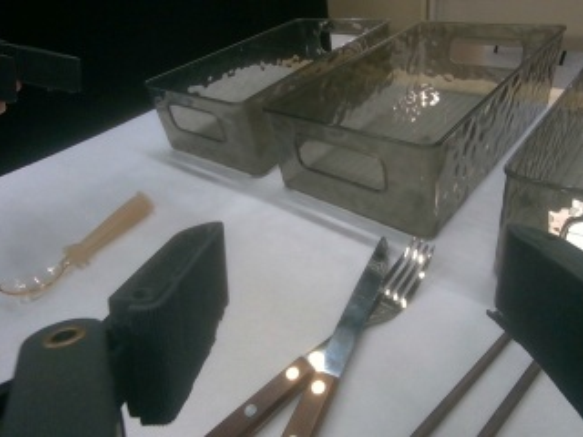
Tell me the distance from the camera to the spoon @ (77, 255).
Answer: roughly 334 mm
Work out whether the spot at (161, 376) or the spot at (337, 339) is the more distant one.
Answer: the spot at (337, 339)
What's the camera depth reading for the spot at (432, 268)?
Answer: roughly 252 mm
